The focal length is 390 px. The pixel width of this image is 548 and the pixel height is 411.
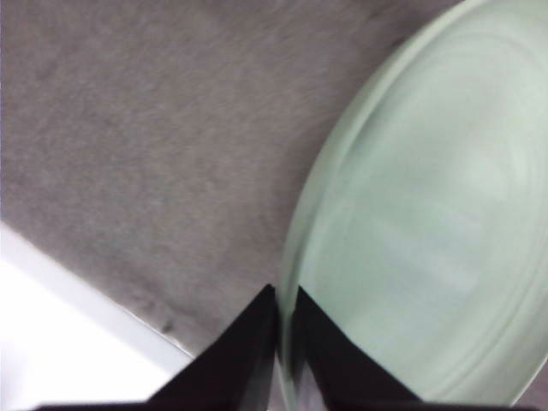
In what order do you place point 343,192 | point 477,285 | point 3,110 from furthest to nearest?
point 3,110 → point 477,285 → point 343,192

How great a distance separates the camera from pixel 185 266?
0.237 metres

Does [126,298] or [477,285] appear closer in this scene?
[477,285]

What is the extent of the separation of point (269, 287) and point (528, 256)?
0.142 meters

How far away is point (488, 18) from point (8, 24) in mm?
239

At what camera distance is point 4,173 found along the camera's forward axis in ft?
0.707

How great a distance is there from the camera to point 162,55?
0.755 ft

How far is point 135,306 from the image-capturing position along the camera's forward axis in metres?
0.232

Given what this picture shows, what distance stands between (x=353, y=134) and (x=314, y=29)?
14.2 centimetres

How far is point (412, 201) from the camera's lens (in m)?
0.153

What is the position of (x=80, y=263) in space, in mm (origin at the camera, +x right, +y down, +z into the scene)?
(-116, 34, 225)

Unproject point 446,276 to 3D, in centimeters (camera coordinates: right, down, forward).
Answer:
(7.3, 3.2, 17.2)

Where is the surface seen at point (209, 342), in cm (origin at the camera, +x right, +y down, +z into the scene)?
(-4.5, 8.7, 24.2)

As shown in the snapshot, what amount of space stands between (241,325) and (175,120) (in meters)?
0.167

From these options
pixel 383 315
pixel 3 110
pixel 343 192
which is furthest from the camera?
pixel 3 110

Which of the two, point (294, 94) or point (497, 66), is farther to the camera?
point (294, 94)

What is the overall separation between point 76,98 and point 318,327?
0.201 metres

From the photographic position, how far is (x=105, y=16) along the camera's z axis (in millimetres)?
224

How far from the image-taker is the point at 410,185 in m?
0.151

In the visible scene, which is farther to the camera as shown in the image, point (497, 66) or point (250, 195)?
point (250, 195)

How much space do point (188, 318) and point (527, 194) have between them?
194 mm

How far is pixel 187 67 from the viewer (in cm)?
23.3

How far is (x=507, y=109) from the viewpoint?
156mm
